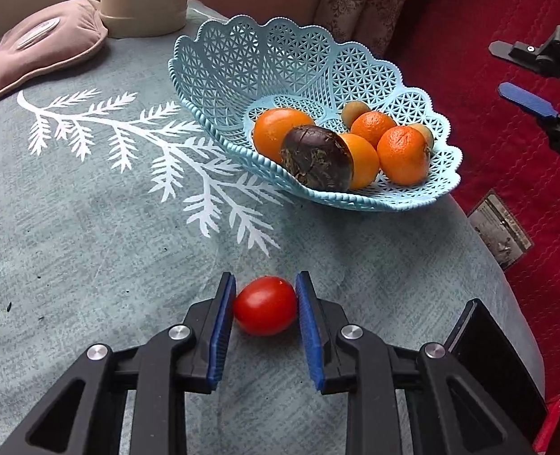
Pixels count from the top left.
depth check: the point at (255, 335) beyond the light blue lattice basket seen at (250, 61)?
No.

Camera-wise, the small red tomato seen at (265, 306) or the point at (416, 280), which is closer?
The small red tomato seen at (265, 306).

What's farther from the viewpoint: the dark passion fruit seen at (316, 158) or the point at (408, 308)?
The point at (408, 308).

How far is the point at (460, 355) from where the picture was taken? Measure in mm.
118 mm.

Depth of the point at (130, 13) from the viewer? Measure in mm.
215 mm.

